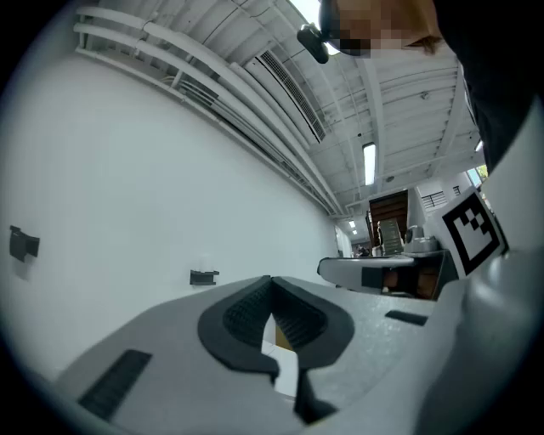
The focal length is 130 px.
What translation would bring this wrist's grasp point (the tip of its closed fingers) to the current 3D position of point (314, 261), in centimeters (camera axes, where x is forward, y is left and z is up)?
(204.5, -77.0, -74.9)

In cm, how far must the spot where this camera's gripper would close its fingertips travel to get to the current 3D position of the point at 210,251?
89.4

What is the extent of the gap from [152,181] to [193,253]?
0.544 m

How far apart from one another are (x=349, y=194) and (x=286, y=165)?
2.215 meters

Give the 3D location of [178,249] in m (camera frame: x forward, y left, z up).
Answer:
(0.699, 0.578, -0.209)

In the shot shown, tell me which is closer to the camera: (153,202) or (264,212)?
(153,202)

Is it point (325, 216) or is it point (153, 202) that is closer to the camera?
point (153, 202)

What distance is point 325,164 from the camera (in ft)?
7.558

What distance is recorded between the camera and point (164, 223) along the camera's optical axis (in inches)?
25.98

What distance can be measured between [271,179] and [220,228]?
0.979 m

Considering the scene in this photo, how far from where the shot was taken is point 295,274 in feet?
5.356

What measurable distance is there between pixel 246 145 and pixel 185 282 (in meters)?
1.467

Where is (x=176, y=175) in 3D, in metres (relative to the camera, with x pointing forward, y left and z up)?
(0.760, 0.658, 0.288)

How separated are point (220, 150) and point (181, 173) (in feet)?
1.537

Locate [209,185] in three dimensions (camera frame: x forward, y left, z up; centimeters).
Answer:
(95.7, 48.7, 24.7)

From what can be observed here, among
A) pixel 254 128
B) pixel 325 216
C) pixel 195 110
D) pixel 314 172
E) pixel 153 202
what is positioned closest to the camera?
pixel 153 202

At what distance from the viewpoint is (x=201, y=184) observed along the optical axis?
2.976 feet

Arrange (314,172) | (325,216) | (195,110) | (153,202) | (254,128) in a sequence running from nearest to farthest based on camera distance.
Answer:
(153,202)
(195,110)
(254,128)
(314,172)
(325,216)

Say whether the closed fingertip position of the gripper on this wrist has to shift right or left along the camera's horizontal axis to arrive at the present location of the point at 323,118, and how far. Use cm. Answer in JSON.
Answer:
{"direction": "right", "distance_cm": 72.7}

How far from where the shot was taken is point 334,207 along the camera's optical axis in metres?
3.267

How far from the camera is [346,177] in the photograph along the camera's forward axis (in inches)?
100.24

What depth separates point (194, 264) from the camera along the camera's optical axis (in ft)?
2.464

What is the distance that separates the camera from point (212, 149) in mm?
1023

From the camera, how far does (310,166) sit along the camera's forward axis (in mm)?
1913

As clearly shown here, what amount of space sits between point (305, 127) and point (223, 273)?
1.838 m

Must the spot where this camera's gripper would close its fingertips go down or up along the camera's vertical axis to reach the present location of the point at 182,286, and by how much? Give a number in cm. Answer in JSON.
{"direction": "down", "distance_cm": 39.2}

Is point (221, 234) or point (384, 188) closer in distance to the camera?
point (221, 234)
